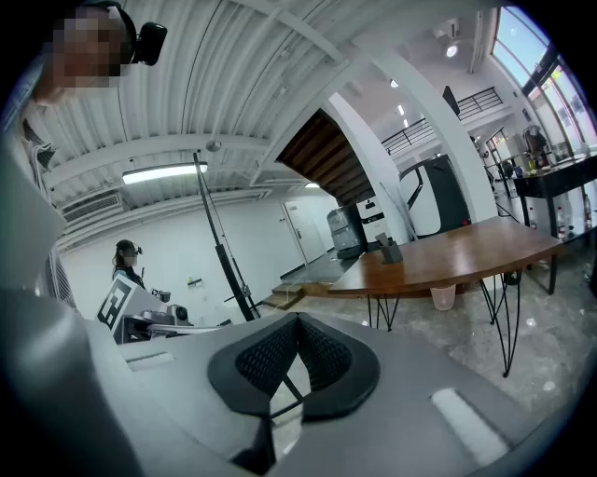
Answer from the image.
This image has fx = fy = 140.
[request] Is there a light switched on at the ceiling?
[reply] Yes, a long light on the ceiling is lit.
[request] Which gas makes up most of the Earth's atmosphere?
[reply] Nitrogen makes up most of the Earth's atmosphere.
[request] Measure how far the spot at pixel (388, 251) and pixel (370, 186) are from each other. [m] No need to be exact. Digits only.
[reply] 2.9
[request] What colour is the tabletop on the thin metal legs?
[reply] The tabletop is brown.
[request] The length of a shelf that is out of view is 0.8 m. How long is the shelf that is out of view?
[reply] The shelf is 0.8 m long.
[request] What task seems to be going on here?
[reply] Recording with hand-held grippers
